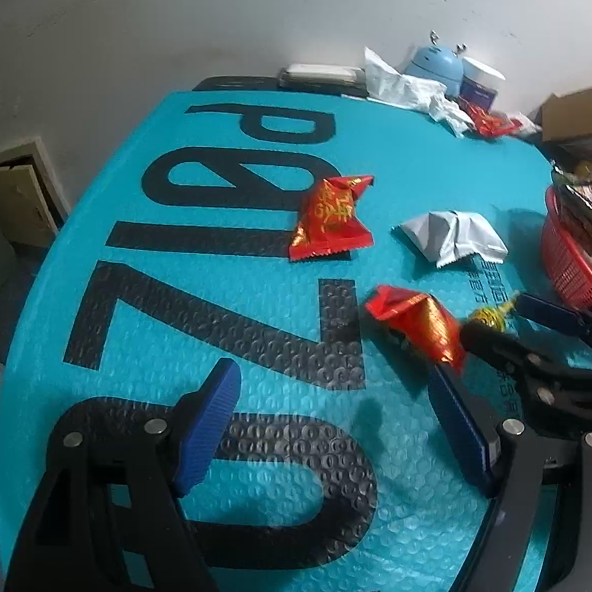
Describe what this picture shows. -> Black gripper jaws reach over a teal surface with large black lettering, where small red and silver packets lie, with a basket to the right and various items at the back near a wall.
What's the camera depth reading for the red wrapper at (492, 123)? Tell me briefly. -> Roughly 36.1 centimeters from the viewpoint.
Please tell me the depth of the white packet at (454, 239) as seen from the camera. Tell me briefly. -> Approximately 19.8 centimeters.
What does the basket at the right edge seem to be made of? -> It seems to be made of plastic.
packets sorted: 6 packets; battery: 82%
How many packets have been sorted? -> 6 packets
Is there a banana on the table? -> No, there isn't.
